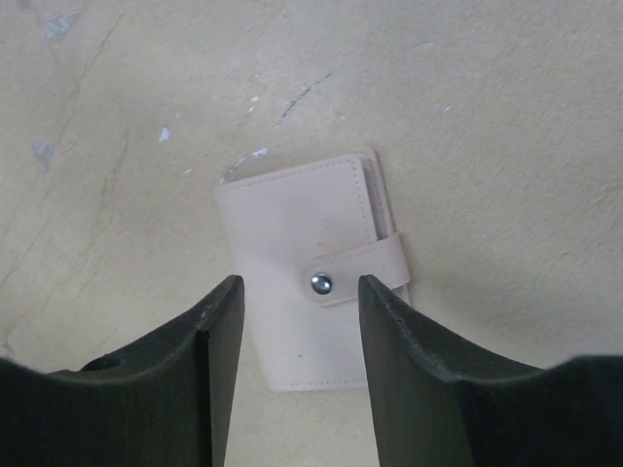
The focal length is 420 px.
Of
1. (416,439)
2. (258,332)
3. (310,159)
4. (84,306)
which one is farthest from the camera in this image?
(84,306)

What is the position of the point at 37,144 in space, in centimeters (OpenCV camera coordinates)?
(-16.1, -5.2, 24.4)

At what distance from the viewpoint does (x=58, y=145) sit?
240 millimetres

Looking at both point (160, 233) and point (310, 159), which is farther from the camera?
point (160, 233)

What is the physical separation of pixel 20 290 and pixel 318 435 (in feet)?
0.695

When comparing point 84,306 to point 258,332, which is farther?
point 84,306

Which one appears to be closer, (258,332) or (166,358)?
(166,358)

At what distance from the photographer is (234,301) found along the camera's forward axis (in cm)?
12.4

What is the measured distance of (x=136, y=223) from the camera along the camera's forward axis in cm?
23.4

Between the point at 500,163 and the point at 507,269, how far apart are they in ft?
0.149

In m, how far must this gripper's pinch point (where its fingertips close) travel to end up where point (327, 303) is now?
0.057

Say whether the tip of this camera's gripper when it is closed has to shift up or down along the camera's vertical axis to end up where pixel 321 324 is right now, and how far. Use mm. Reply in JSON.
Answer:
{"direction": "down", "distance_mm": 28}

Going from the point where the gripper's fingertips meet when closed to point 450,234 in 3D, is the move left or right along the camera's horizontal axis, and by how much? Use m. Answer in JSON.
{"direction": "right", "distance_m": 0.065}

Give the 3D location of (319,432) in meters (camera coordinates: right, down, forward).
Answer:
(0.004, 0.107, 0.225)

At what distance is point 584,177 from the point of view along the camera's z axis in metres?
0.169

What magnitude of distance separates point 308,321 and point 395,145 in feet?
0.313

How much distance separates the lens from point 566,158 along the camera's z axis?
0.556ft

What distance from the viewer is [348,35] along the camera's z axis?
184 mm

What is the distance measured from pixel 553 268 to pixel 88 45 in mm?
253

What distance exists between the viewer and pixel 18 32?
234 millimetres

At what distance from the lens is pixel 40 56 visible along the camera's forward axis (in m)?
0.233

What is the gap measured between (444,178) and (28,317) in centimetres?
27.2

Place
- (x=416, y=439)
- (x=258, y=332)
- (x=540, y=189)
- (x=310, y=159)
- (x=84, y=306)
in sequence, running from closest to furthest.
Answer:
(x=416, y=439)
(x=540, y=189)
(x=310, y=159)
(x=258, y=332)
(x=84, y=306)

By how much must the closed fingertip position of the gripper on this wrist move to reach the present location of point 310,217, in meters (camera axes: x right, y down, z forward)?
(0.003, -0.025, 0.049)

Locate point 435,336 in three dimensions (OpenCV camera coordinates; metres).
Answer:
(0.026, 0.022, 0.090)

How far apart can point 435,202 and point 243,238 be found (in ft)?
0.309

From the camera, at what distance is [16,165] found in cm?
25.2
